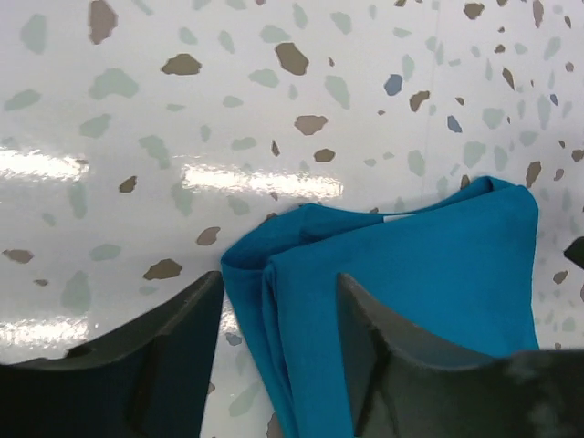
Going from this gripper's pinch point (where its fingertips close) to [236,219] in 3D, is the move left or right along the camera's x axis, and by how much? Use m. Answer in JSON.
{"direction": "left", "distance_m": 0.026}

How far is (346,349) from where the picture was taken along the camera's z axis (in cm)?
12.4

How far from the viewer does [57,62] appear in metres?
0.163

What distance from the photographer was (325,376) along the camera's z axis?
0.650 feet

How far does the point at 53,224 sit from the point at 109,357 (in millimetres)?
132

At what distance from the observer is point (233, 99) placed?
0.194 m

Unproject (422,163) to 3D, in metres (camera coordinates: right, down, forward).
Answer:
(0.085, -0.040, 0.244)

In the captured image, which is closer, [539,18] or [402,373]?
[402,373]

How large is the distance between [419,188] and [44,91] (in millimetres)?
220

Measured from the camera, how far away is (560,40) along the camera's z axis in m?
0.284

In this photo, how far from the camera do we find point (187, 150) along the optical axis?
188 millimetres

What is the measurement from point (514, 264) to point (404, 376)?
233 mm

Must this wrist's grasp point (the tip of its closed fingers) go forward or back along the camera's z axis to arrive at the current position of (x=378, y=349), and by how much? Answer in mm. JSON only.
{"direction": "back", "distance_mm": 68}

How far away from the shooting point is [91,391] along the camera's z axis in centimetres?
5.3

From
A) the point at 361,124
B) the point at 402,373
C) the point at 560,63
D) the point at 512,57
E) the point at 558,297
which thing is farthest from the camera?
the point at 558,297

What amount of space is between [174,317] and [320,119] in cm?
15.4

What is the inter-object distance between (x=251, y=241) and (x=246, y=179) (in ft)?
0.115

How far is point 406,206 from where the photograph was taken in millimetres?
242

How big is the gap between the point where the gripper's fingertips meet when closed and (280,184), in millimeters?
75

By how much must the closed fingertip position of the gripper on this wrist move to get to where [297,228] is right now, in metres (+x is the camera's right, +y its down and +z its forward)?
(0.008, -0.020, 0.061)

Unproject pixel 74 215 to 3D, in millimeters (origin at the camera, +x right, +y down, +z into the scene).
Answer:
(-108, -3, 171)

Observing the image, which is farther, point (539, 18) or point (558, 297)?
point (558, 297)

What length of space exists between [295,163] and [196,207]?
62 mm

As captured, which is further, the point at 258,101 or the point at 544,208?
the point at 544,208

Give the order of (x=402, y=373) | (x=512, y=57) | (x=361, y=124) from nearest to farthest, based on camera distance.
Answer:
(x=402, y=373)
(x=361, y=124)
(x=512, y=57)

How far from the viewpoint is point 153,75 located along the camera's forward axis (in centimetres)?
17.8

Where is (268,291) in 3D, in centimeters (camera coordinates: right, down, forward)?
(-1.6, 3.7, 19.1)
